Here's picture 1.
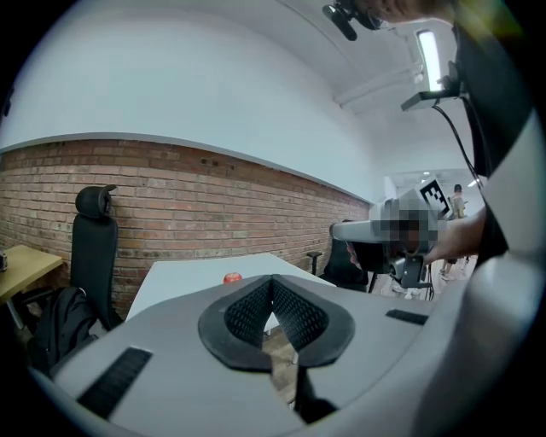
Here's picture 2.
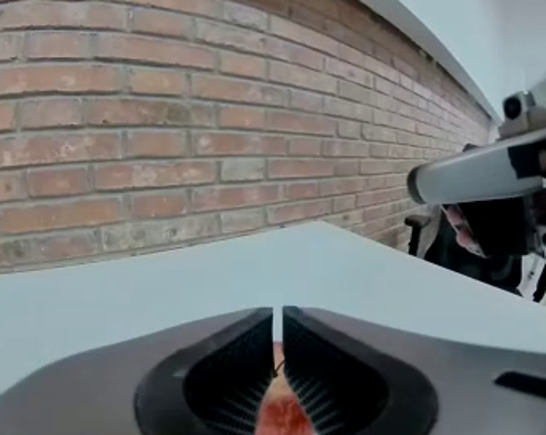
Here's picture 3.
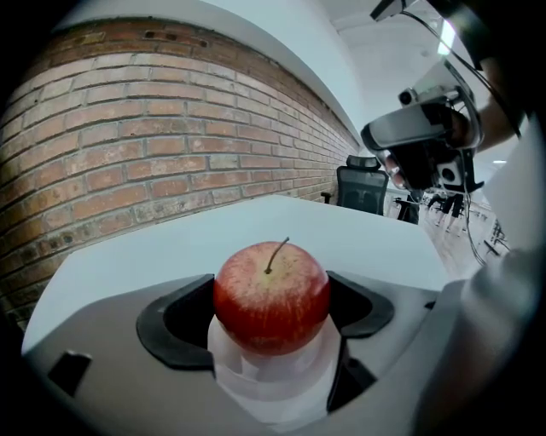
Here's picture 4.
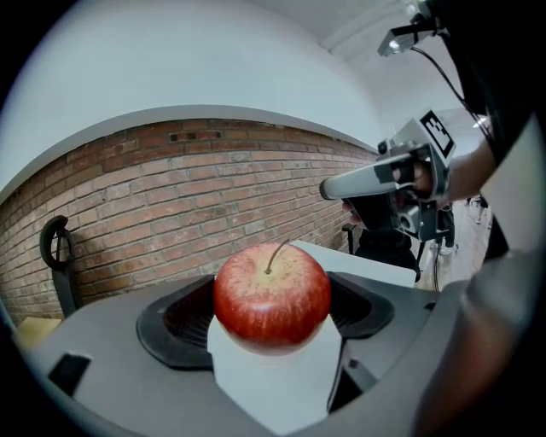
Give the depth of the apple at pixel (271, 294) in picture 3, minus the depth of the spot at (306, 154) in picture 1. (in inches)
-36.3 in

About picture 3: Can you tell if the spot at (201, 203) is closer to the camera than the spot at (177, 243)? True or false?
false

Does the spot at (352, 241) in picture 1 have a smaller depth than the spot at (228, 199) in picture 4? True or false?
true

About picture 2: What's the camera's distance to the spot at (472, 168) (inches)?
4.1 in

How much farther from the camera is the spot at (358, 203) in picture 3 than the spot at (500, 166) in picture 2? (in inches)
37.3 in

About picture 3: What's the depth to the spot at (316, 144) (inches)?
32.4 in

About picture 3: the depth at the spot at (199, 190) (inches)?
14.0 in

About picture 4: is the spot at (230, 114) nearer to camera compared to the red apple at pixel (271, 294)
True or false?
false

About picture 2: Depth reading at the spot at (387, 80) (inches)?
27.6 in

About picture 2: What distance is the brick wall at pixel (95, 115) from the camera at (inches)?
12.7 in

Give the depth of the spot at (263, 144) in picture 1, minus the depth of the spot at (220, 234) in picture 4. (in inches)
9.6 in

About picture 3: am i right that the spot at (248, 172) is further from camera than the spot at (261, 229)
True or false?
true

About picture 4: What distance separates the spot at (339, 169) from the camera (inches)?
38.3 in

